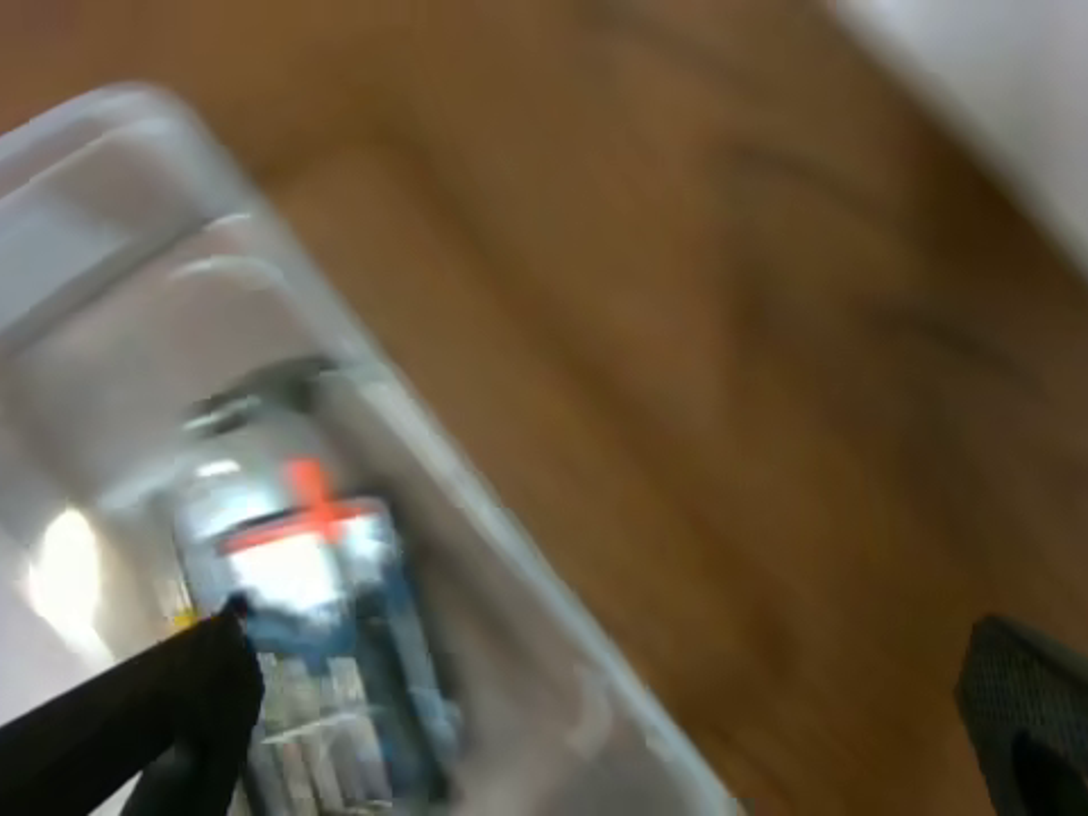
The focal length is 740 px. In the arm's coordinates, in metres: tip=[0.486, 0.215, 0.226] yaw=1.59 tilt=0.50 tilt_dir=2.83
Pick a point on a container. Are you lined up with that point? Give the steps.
Container: pixel (103, 282)
Going straight down, the gripper lands at: (513, 503)
Offset right in the picture ~ -0.169 m
Offset up in the picture ~ 0.092 m
Picture right, in the arm's axes = (cos(yaw), sin(yaw)) = (cos(1.59), sin(1.59)) = (-0.019, 1.000)
Picture up, in the arm's axes = (-sin(yaw), cos(yaw)) = (-1.000, -0.019)
Move = offset right * picture right + offset up * picture up = -0.169 * (-0.019, 1.000) + 0.092 * (-1.000, -0.019) = (-0.089, -0.171) m
Goal = tip + move = (0.486, 0.215) + (-0.089, -0.171) = (0.397, 0.044) m
Length of the move = sqrt((-0.089)**2 + (-0.171)**2) = 0.193 m
Lined up (within 0.02 m)? 0.193 >= 0.02, so no
